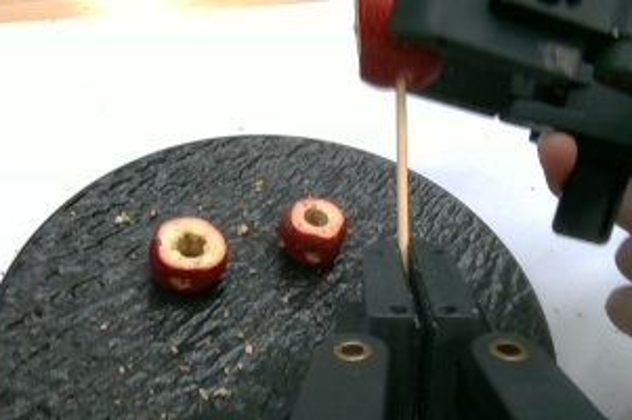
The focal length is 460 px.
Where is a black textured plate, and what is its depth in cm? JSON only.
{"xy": [114, 353], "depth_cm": 15.6}
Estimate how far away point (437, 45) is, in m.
0.092
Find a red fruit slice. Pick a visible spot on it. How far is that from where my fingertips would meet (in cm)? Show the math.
Where the fingertips would meet: pixel (394, 282), depth ≈ 11.4 cm
Red fruit slice: pixel (190, 246), depth ≈ 18.2 cm
Forward = object depth − fingertip depth = 18.2 − 11.4 = 6.8 cm
Right of the fingertips ≈ -7.6 cm
Down from the fingertips ≈ -1.0 cm
Distance = √(forward² + right² + down²) = √(6.8² + (-7.6)² + (-1.0)²) = 10.2 cm
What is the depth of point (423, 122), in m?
0.335
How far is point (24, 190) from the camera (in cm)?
21.2
